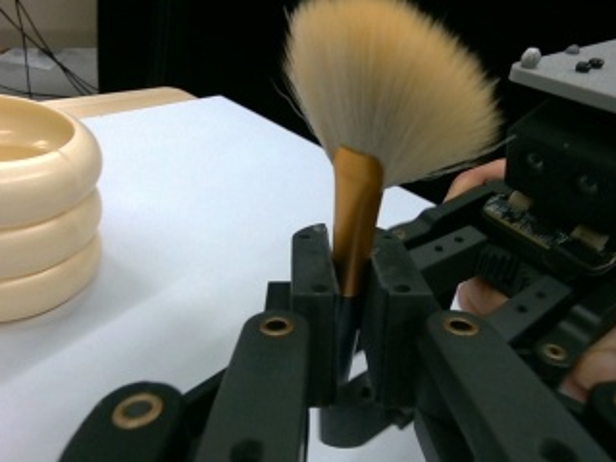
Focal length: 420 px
More than 0.53m between the camera and the surface at 56,295?
A. No
B. Yes
A
how far away is the makeup brush located at 353,193 from the camera in this shot
A. 0.088m
B. 0.139m
A
What's the range from the camera to the surface at 249,307?
A. 0.289m
B. 0.186m
C. 0.077m
D. 0.120m
A
Distance, the makeup brush located at 353,193 to the surface at 249,307?
A. 0.216m
B. 0.580m
C. 0.354m
D. 0.951m
A
How long would a straight line from the surface at 56,295 to the surface at 389,116 be?
A. 0.456m
B. 0.114m
C. 0.228m
C
Which of the surface at 389,116 and the surface at 189,270 is the camera farther from?
A. the surface at 389,116
B. the surface at 189,270
B
Between the surface at 380,403 and the surface at 14,314, what's closest to the camera?
A. the surface at 14,314
B. the surface at 380,403
B
